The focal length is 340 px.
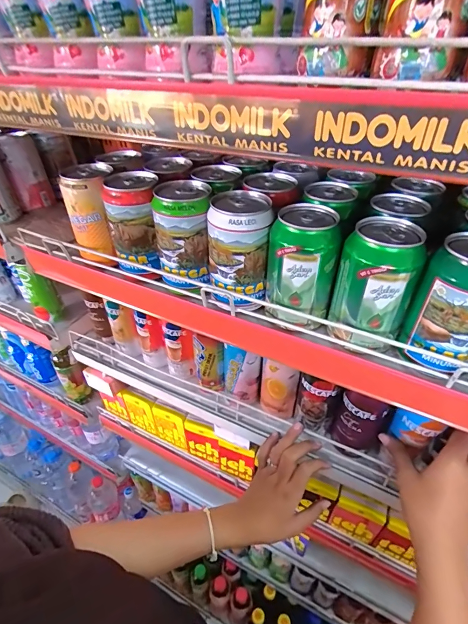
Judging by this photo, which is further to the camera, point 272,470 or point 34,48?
point 272,470

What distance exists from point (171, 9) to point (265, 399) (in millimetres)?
420

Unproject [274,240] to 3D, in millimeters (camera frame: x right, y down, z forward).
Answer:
(36, -65, 312)

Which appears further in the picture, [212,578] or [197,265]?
[212,578]

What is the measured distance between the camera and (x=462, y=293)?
25.1 centimetres

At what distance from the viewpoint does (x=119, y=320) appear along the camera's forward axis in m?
0.54

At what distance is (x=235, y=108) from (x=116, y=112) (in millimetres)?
112

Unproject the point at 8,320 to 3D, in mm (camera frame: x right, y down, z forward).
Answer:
(-467, 18, 711)

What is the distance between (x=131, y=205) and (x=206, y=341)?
19.8 cm

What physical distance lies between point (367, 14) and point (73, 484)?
4.518ft

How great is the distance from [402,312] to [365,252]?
0.212ft

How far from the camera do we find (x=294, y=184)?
36.7 centimetres

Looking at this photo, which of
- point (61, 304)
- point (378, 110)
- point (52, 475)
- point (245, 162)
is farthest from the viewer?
point (52, 475)

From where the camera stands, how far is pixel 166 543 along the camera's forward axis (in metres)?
0.42

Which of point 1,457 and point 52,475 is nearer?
point 52,475

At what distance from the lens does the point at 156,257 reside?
403mm

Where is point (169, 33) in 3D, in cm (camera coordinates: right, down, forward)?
(-4.7, -20.1, 24.8)

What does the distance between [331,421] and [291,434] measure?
5.9cm

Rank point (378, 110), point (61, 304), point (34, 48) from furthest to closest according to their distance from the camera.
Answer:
point (61, 304) → point (34, 48) → point (378, 110)

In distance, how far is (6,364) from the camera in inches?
35.25

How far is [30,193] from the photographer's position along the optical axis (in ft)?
1.88

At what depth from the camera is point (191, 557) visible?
41.7 cm

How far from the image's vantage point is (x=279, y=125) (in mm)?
231
